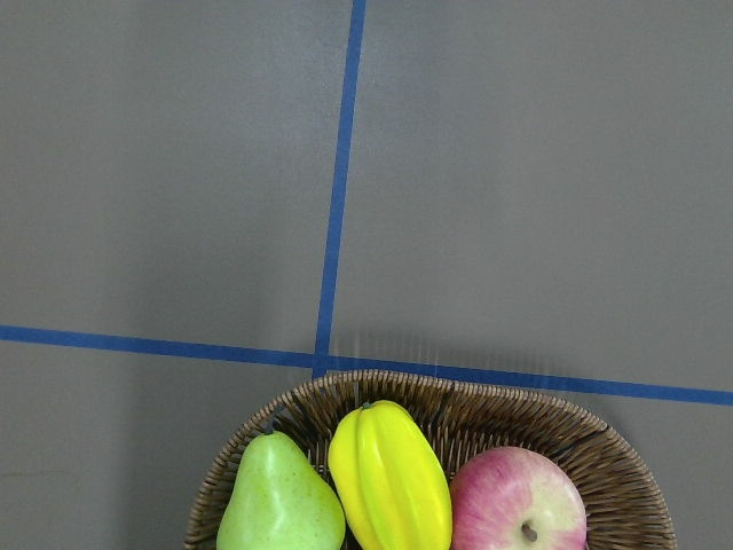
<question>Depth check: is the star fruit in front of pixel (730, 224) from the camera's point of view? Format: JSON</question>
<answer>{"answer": true}</answer>
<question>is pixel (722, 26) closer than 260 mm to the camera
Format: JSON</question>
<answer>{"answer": false}</answer>
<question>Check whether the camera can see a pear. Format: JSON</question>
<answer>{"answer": true}</answer>
